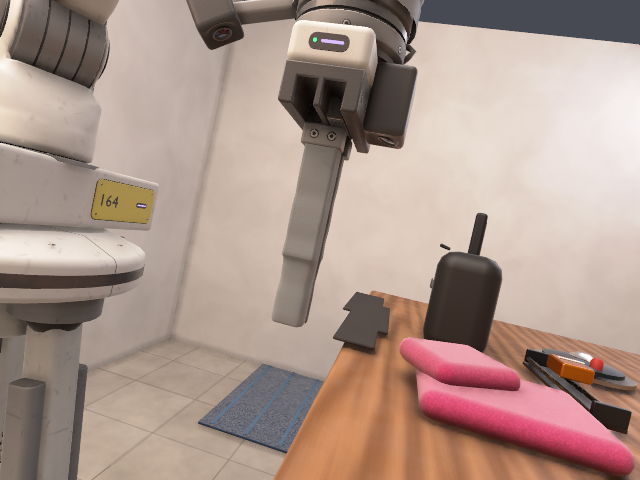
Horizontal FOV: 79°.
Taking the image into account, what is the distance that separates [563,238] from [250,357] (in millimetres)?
1924

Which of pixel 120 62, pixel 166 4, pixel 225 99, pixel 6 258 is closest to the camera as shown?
pixel 6 258

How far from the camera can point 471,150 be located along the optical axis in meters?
2.165

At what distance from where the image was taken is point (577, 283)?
2054mm

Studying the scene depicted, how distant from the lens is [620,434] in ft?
1.708

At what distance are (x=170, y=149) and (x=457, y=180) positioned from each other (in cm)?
160.1

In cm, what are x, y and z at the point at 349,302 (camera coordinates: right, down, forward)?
(7.7, 16.3, 100.3)

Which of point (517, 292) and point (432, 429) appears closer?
point (432, 429)

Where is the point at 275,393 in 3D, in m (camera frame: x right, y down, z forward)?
(-0.233, 0.804, 2.014)

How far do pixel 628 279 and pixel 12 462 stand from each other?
2.512 m

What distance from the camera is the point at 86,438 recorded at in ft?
4.491

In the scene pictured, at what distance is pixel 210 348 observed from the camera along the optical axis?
2.454m

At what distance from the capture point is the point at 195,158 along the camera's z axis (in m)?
2.350

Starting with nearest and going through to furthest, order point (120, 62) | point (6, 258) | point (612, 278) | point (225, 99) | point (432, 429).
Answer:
1. point (6, 258)
2. point (432, 429)
3. point (120, 62)
4. point (612, 278)
5. point (225, 99)

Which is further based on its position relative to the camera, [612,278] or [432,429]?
[612,278]

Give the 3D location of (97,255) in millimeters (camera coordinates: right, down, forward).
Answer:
(-256, 18, 442)

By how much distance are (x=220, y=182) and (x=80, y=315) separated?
2087 millimetres

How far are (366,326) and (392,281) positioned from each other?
4.945ft

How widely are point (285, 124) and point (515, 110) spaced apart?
131.7 cm

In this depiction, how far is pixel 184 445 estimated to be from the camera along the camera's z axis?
1.448 meters

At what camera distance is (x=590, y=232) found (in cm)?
204.5

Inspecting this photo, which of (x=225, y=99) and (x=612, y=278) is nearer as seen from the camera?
(x=612, y=278)

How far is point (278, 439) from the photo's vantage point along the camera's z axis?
1.599 metres
